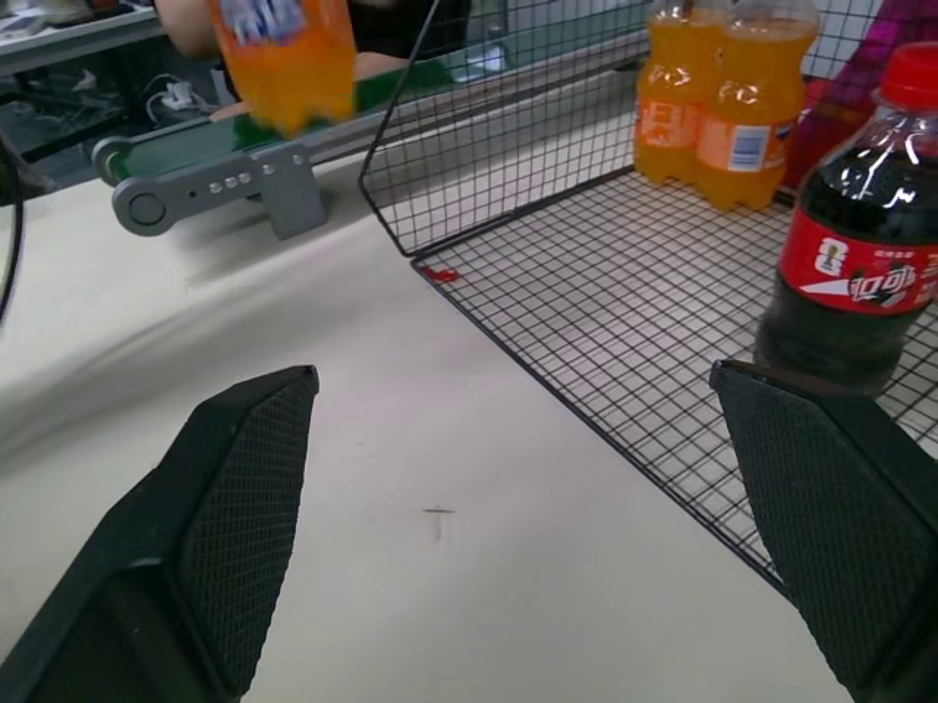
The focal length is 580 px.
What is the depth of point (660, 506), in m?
0.254
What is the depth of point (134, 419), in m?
0.323
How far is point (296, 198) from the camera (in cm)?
44.6
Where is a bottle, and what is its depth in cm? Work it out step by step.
Pixel: (756, 101)
Endpoints: (713, 92), (798, 113)
Apparent size = sqrt((798 - 713)**2 + (113 - 92)**2) = 88 px
Actual size ~ 5.6 cm
Depth = focal length * actual size / apparent size = 580 * 5.6 / 88 = 36.9 cm
